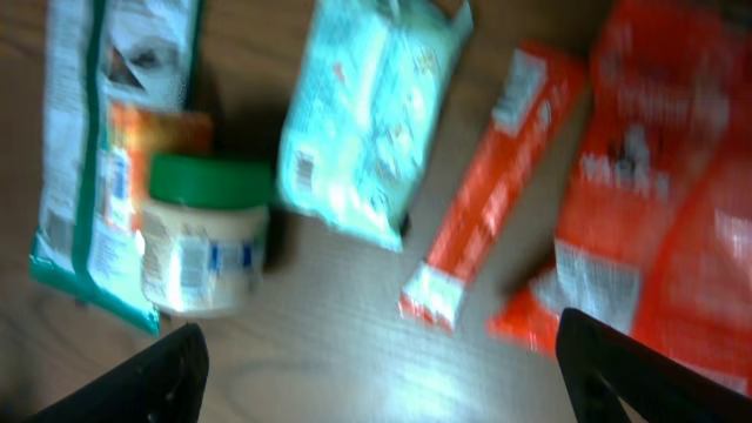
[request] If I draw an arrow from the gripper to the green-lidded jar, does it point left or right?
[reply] left
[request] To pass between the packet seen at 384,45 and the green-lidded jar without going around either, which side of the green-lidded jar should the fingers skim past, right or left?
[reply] right
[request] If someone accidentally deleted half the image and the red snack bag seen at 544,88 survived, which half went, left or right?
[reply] left
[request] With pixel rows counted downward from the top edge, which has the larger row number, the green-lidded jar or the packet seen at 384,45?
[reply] the green-lidded jar
